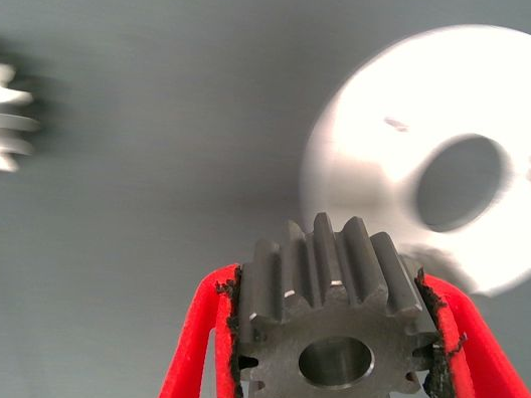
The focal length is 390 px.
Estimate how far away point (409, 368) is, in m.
0.081
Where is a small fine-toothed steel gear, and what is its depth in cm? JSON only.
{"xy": [338, 329], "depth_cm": 7.6}
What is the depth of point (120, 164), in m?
0.175
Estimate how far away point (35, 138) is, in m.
0.168
